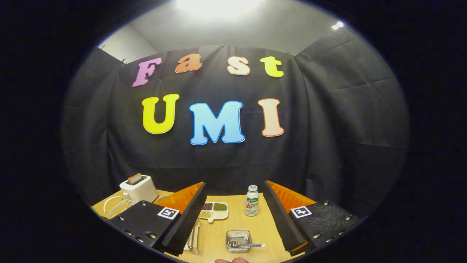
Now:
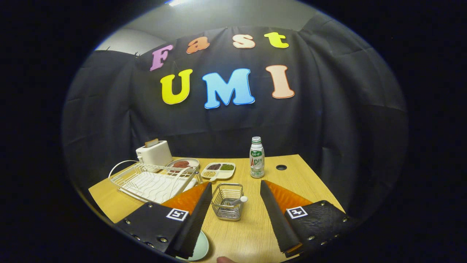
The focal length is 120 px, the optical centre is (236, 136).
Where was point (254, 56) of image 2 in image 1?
[248, 86]
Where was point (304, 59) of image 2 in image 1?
[297, 93]
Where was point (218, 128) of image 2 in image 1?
[204, 165]
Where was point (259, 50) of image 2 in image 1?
[253, 79]
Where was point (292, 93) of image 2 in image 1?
[281, 131]
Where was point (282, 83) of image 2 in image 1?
[273, 119]
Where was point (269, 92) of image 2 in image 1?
[259, 129]
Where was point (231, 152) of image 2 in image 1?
[219, 189]
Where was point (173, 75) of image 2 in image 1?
[156, 98]
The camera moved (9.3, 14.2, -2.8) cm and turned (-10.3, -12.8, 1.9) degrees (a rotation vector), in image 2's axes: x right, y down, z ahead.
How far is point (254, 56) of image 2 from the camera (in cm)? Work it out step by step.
In image 1: (248, 86)
Lens distortion: too large to triangulate
Estimated depth ≈ 67.7 cm
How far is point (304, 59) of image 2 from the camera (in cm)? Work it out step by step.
In image 1: (297, 93)
Lens distortion: too large to triangulate
Estimated depth ≈ 61.5 cm
